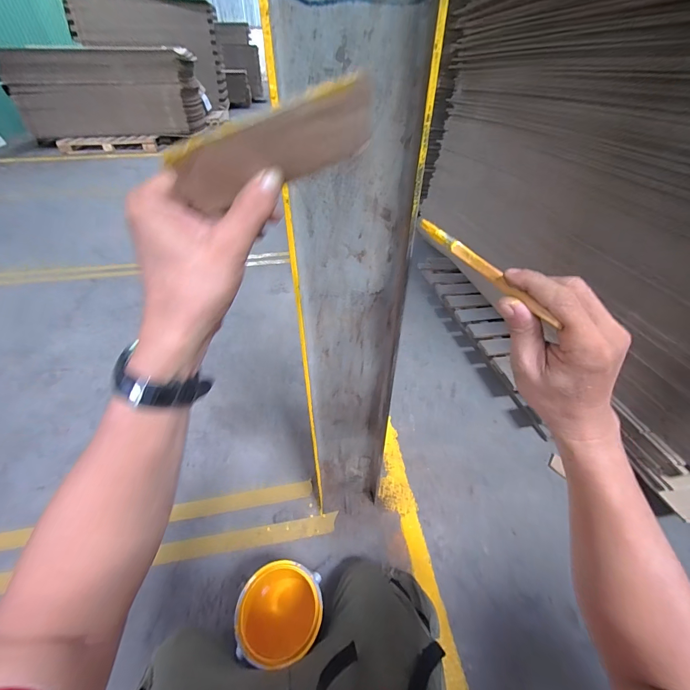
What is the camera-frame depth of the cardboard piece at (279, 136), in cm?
21.2
